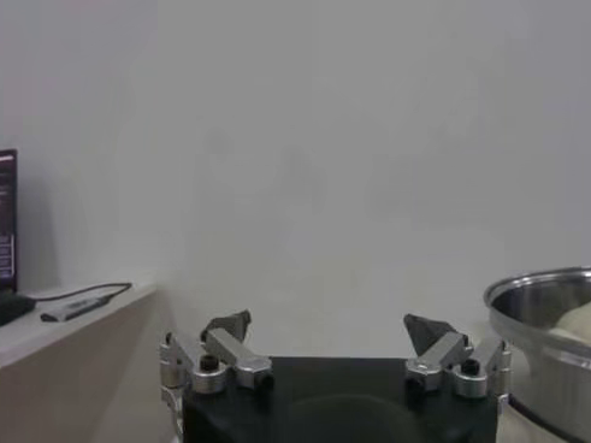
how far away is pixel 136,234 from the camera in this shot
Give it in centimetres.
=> It's 73.2 cm away.
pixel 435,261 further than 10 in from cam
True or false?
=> True.
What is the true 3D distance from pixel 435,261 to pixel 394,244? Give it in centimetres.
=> Looks like 7.4 cm.
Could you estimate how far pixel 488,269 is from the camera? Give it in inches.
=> Roughly 25.4 in from the viewpoint.
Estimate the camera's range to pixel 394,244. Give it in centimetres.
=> It's about 66.5 cm away.
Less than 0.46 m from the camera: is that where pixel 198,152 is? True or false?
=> False.
